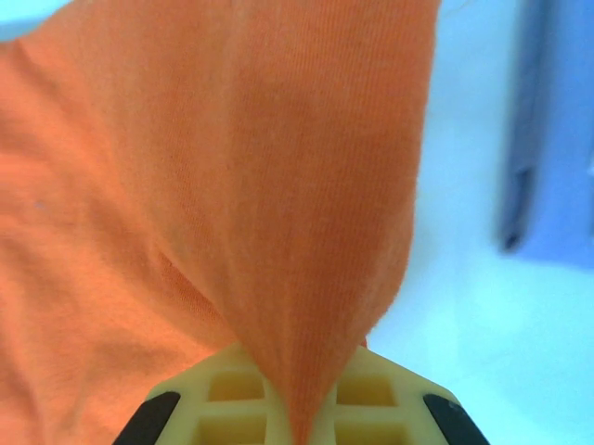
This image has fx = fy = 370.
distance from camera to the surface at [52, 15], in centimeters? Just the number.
15.4

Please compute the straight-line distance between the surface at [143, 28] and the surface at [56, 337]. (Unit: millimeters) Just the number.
135

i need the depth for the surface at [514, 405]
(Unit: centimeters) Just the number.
18.3

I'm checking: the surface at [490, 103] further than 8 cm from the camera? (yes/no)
Yes

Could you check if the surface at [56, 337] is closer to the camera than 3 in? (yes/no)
No

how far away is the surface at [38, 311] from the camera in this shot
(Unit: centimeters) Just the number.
15.8

